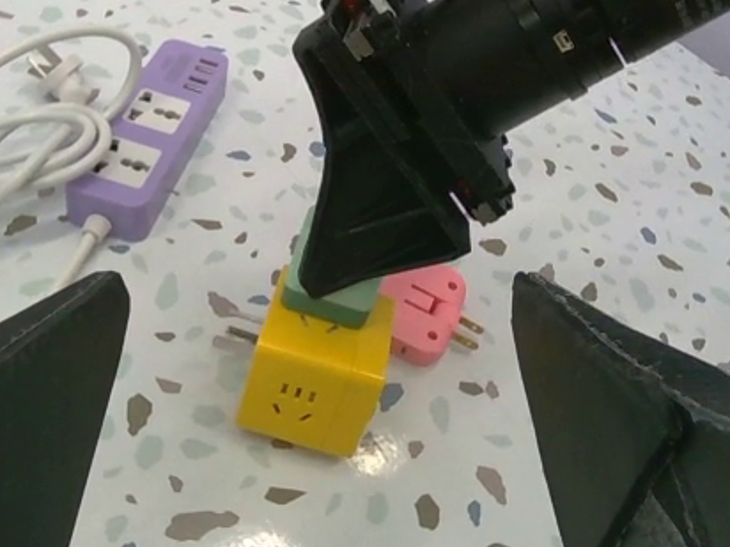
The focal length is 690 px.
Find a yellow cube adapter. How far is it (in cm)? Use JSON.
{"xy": [318, 372], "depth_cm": 29.7}
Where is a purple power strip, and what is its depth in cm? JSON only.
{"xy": [179, 92], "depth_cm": 45.0}
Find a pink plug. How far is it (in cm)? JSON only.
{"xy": [427, 296], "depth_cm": 40.0}
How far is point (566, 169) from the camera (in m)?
0.544
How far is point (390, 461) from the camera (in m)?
0.342
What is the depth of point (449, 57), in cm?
23.6
